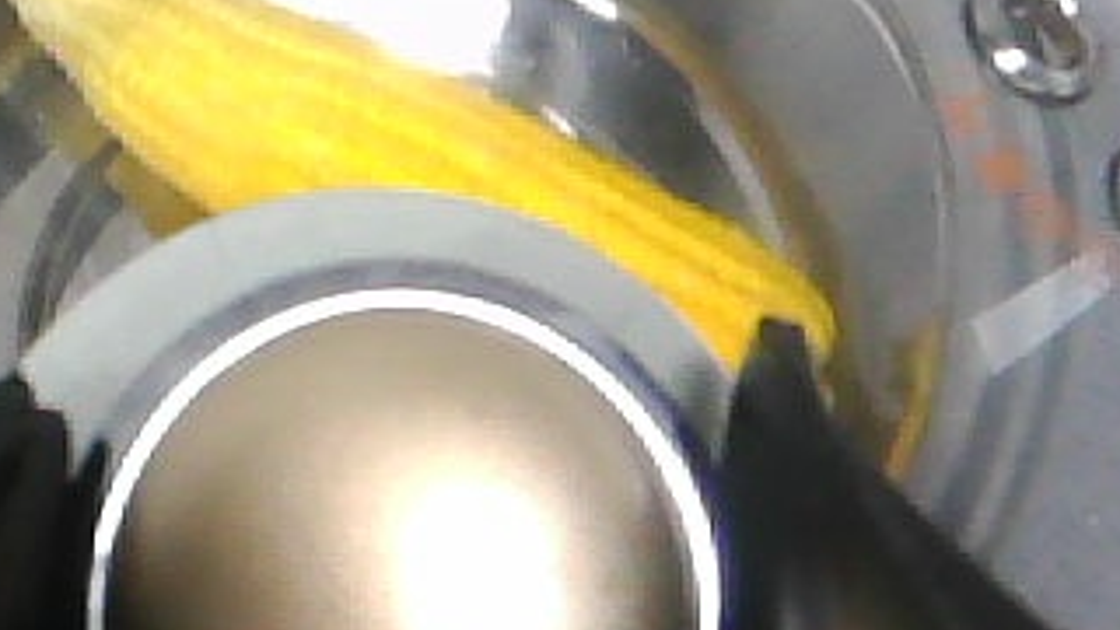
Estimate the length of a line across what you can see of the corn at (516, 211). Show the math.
Actual size ≈ 17.2 cm
Edges: (21, 23), (833, 331)
Apparent size = √((833 - 21)² + (331 - 23)²) = 868 px
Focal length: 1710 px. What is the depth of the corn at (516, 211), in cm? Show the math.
Distance = focal length × actual size / apparent size = 1710 × 17.2 / 868 = 33.9 cm
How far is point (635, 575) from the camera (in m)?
0.107
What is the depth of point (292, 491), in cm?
10.8
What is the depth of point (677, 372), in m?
0.124
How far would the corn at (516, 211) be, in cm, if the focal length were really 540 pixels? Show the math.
Distance = focal length × actual size / apparent size = 540 × 17.2 / 868 = 10.7 cm
